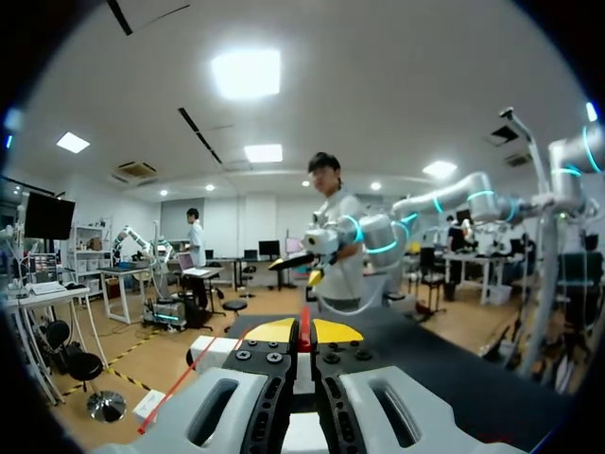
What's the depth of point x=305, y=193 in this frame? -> 546 centimeters.
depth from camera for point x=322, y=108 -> 205 centimeters.
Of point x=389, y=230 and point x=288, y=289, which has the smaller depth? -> Point x=389, y=230.
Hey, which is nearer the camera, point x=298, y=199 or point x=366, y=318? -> Point x=366, y=318.
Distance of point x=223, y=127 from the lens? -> 223 centimeters.
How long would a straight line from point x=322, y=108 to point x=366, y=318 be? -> 226 centimeters.
